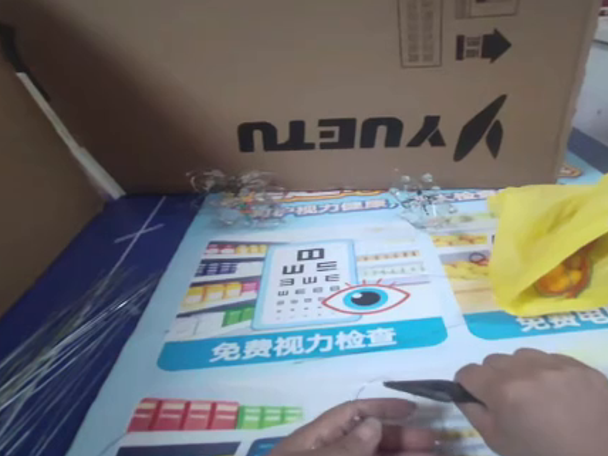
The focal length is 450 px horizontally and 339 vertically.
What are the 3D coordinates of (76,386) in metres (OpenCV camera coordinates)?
(-0.183, 0.176, 0.412)

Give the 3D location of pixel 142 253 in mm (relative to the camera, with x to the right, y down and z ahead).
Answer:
(-191, 42, 595)

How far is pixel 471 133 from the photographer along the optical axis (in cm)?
55.0

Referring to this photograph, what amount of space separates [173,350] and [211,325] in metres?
0.041

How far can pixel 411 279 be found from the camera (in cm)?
45.2

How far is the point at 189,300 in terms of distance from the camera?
1.610ft

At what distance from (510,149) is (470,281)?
0.263 meters

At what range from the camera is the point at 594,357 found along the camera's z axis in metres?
0.325

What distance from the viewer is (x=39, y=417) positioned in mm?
389

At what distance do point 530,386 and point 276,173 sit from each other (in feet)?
1.734

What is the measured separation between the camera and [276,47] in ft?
1.726

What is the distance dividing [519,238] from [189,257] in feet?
1.243

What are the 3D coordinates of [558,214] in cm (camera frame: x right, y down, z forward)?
(27.1, -1.9, 43.8)

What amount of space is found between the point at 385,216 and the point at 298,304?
0.676 ft

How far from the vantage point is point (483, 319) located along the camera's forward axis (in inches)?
15.08

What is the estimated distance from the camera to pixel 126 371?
0.413 metres

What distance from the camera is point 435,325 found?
392 millimetres
